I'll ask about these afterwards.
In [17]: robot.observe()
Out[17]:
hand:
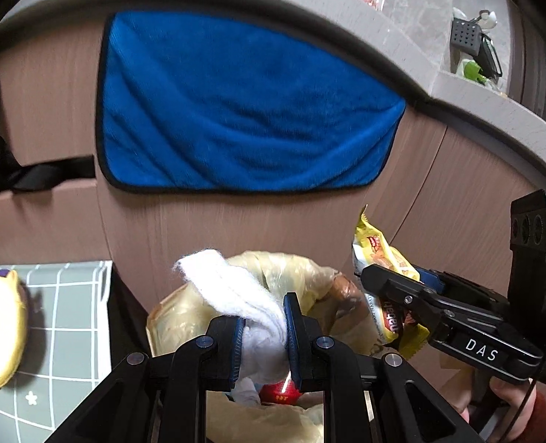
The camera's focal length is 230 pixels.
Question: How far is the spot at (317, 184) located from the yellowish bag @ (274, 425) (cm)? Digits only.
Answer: 25.1

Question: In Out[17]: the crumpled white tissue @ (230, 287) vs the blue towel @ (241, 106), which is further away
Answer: blue towel

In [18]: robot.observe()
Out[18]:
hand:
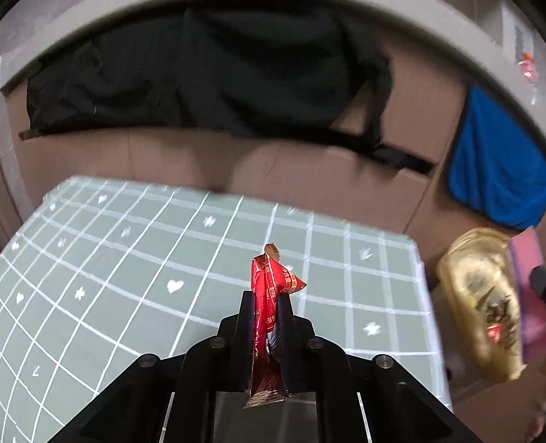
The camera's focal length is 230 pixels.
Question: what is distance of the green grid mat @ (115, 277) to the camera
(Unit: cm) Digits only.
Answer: 18.2

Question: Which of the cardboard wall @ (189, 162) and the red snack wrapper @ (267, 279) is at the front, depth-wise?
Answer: red snack wrapper

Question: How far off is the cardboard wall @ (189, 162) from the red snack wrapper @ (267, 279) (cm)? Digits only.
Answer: 23.5

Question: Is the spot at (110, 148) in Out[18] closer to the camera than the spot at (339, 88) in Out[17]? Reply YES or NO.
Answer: NO

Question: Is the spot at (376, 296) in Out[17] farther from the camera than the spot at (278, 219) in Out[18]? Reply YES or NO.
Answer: NO

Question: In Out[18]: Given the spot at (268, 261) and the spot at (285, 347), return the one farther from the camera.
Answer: spot at (268, 261)

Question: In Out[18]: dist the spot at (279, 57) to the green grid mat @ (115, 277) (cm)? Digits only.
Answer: 28.0

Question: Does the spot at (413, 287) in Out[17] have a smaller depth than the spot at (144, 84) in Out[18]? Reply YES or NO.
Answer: YES

